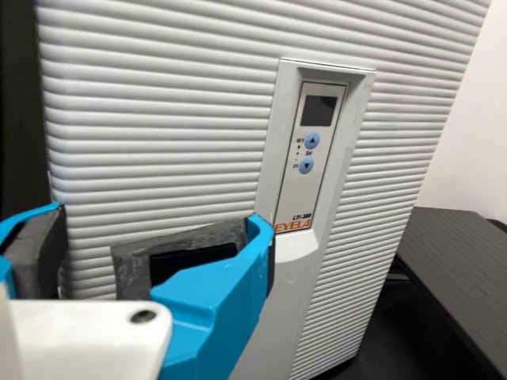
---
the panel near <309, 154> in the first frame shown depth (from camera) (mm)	249
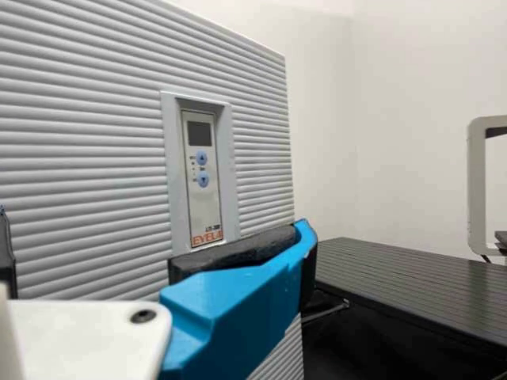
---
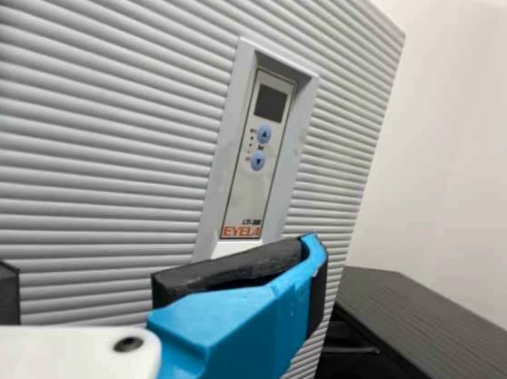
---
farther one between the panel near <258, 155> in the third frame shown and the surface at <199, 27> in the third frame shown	panel near <258, 155> in the third frame shown
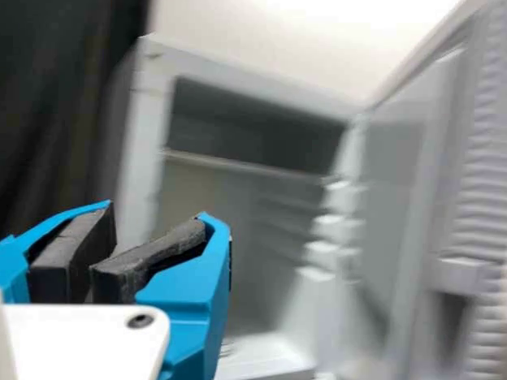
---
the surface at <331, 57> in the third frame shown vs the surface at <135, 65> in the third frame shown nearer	surface at <135, 65> in the third frame shown
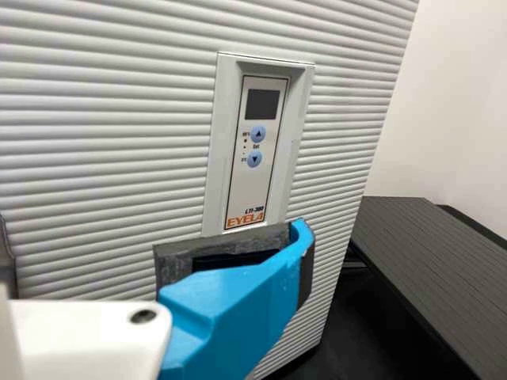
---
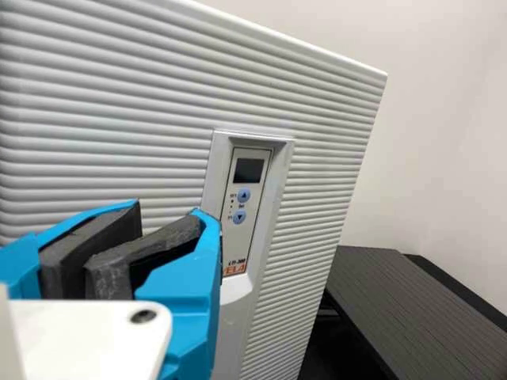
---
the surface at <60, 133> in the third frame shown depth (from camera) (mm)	187
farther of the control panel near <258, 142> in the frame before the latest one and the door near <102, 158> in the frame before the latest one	control panel
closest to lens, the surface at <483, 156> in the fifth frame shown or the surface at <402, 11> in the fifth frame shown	surface at <402, 11> in the fifth frame shown
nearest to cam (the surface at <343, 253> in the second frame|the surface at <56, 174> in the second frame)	surface at <56, 174> in the second frame
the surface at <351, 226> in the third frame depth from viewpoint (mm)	382
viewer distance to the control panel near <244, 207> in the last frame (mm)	287
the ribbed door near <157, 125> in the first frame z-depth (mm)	186
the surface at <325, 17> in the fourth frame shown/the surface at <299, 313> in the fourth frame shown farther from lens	surface at <325, 17> in the fourth frame shown
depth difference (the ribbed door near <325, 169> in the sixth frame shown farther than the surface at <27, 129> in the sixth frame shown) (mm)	148
